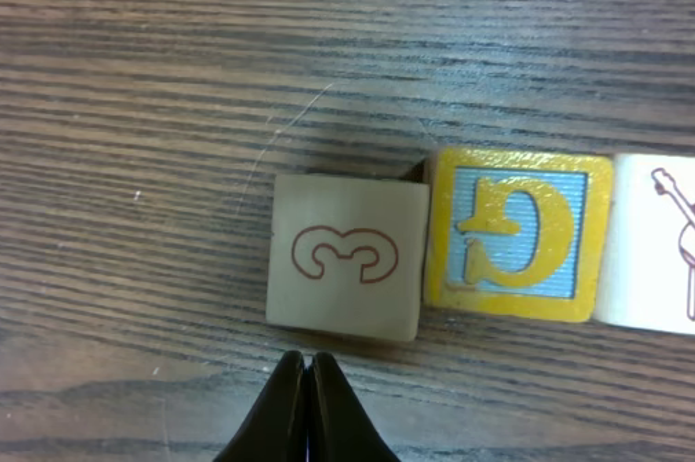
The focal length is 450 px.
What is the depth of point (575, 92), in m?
0.10
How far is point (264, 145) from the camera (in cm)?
11.7
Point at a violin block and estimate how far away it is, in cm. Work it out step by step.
Pixel: (675, 278)
Opposite edges: (671, 331), (685, 157)
Size in the image = sqrt((685 - 671)^2 + (331 - 157)^2) = 175 px
Physical size ≈ 3.0 cm
Depth = focal length * physical size / size in the image = 450 * 3.0 / 175 = 7.7 cm
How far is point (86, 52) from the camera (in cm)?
12.3
